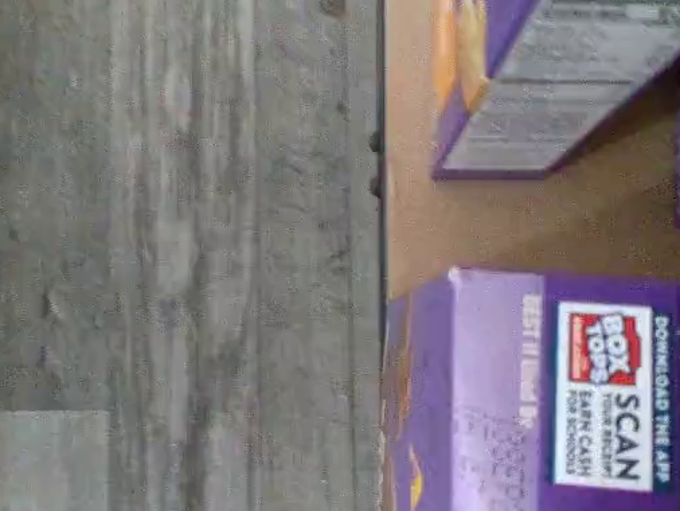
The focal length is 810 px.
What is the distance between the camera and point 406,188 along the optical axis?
1.149 feet

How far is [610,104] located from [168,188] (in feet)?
0.796

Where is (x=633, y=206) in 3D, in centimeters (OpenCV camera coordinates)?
(12.5, -2.1, 34.8)

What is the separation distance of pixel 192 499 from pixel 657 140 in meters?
0.274

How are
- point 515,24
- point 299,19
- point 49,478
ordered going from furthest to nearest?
point 299,19 → point 49,478 → point 515,24

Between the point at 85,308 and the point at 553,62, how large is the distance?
0.283m

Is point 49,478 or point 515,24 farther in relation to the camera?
point 49,478

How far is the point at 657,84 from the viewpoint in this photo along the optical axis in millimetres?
350

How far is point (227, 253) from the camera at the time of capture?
415mm

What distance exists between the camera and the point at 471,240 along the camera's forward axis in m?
0.347

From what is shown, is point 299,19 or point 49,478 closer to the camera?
point 49,478

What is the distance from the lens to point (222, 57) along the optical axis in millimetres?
426

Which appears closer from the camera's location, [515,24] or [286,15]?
[515,24]

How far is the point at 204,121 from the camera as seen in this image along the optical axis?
0.422 m

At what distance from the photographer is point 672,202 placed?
1.142 feet

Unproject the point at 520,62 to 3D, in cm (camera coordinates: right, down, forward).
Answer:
(4.6, -4.8, 20.8)

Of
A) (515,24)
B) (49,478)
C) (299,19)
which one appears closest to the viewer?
(515,24)

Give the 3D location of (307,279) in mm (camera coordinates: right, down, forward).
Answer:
(-17, 12, 414)

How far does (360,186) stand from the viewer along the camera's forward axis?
0.420 metres

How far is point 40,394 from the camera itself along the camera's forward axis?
1.330 ft

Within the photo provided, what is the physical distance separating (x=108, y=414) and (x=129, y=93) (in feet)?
0.538

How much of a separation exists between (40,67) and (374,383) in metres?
0.235

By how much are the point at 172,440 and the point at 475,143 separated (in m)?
0.220
